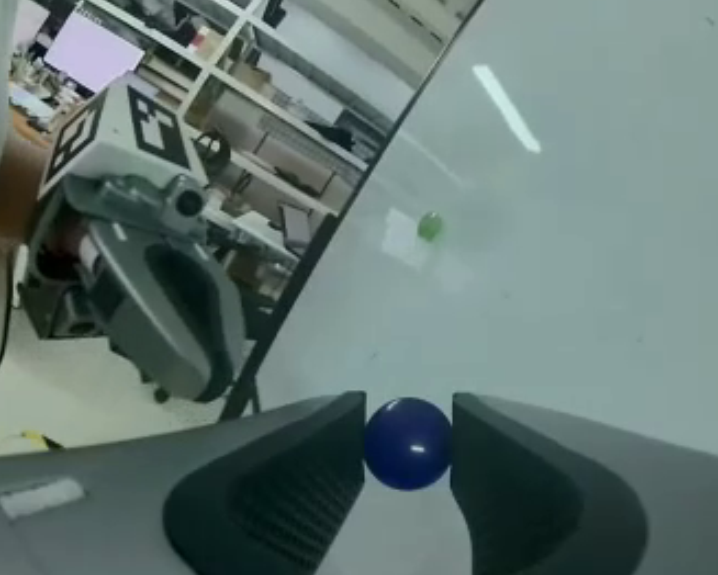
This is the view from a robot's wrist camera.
Operator: depth of pixel (x=433, y=126) relative to pixel (x=620, y=376), how much more
Use a full sentence.
Robot: The additional distance from the camera to pixel (x=433, y=126), beyond pixel (x=620, y=376), is 26.1 centimetres.
Operator: How far does the camera sit from the blue magnet located at (x=411, y=446)? Use a full sentence.
Robot: From the viewpoint of this photo, the blue magnet located at (x=411, y=446) is 10.1 centimetres away.
Operator: Is it pixel (x=233, y=189) or pixel (x=354, y=472) that's farther from the camera? Use a full sentence.
Robot: In terms of distance to the camera, between pixel (x=233, y=189) and pixel (x=354, y=472) the larger belongs to pixel (x=233, y=189).
Operator: distance between pixel (x=354, y=472) and the blue magnet located at (x=411, y=446)? Use a full sentence.
Robot: The estimated distance from the blue magnet located at (x=411, y=446) to pixel (x=354, y=472) is 2.2 centimetres.
Operator: what depth is pixel (x=376, y=49) at
Tell me briefly.
Robot: The camera sees pixel (x=376, y=49) at a depth of 249.0 centimetres.
Operator: Along the viewing direction, how far away is pixel (x=398, y=53)? Use a full sentence.
Robot: By my estimate, pixel (x=398, y=53) is 242.7 centimetres from the camera.
